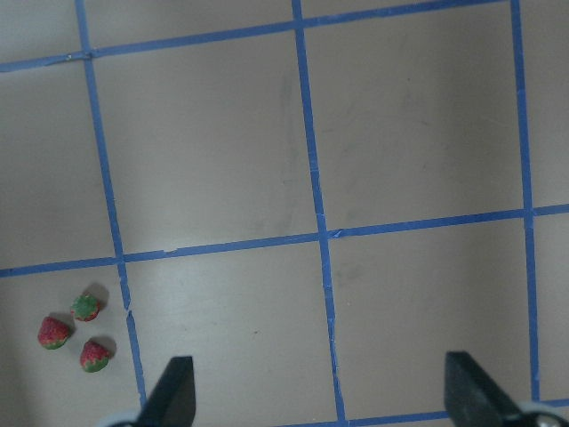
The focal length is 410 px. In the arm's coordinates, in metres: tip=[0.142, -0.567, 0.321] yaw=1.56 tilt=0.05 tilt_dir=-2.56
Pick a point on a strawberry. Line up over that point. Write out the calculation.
Strawberry: pixel (54, 333)
Going straight down, the gripper lands at: (307, 247)
Gap right in the picture ~ -0.303 m
Gap up in the picture ~ -0.097 m
Picture right, in the arm's axes = (cos(yaw), sin(yaw)) = (cos(1.56), sin(1.56)) = (0.011, 1.000)
Picture up, in the arm's axes = (-sin(yaw), cos(yaw)) = (-1.000, 0.011)
Move = gap right * picture right + gap up * picture up = -0.303 * (0.011, 1.000) + (-0.097) * (-1.000, 0.011) = (0.094, -0.304) m
Target = tip + move = (0.142, -0.567) + (0.094, -0.304) = (0.236, -0.871) m
Length of the move = sqrt(0.094**2 + (-0.304)**2) = 0.318 m
Lined up to begin with (within 0.02 m)? 0.318 >= 0.02, so no
